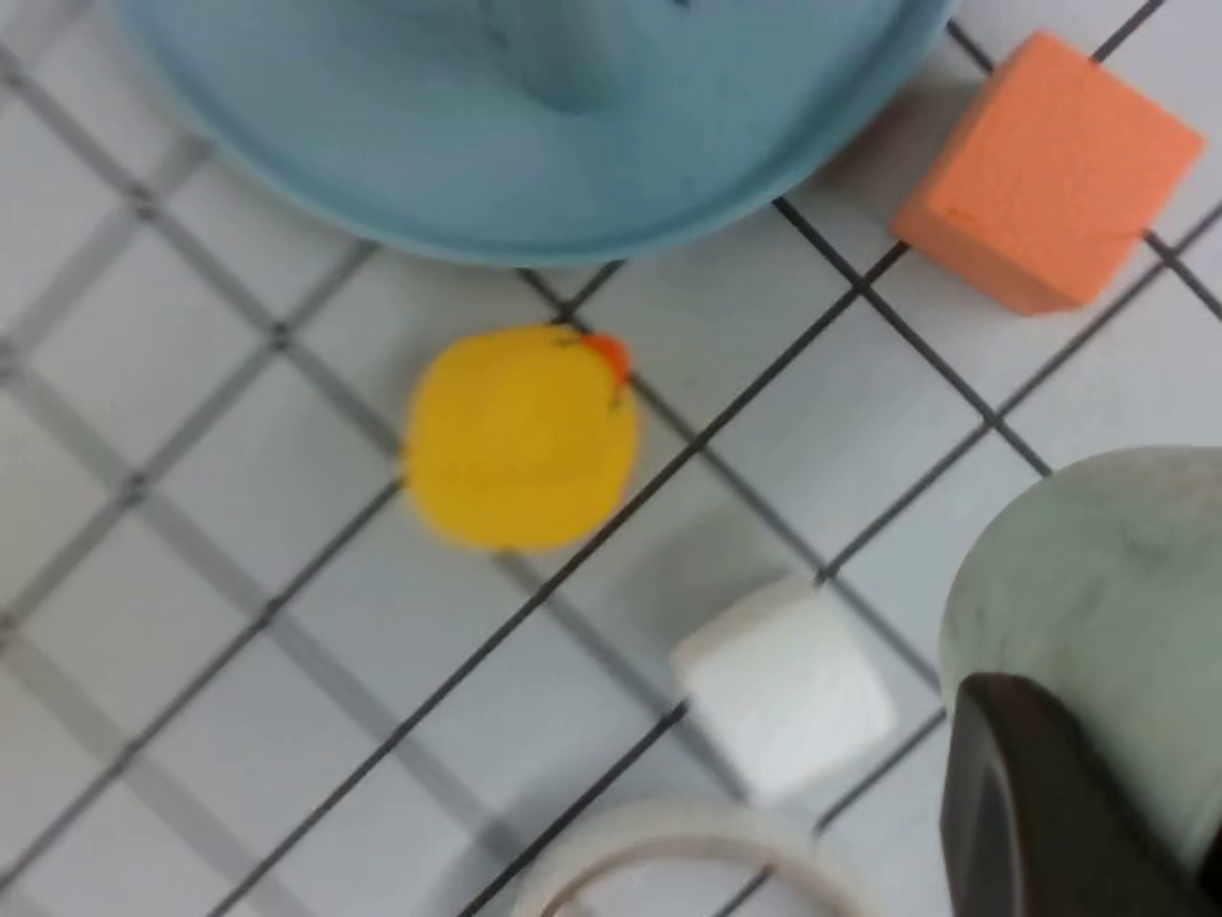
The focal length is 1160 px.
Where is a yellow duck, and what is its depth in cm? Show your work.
Position in the image: (520, 436)
Edges: (405, 439), (638, 439)
Span in the image = 638 − 405 = 233 px
Physical span ≈ 4.9 cm
Depth = focal length × physical span ÷ span in the image = 1160 × 4.9 ÷ 233 = 24.4 cm
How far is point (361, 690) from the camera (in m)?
0.273
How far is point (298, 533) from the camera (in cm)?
27.1
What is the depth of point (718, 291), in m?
0.258
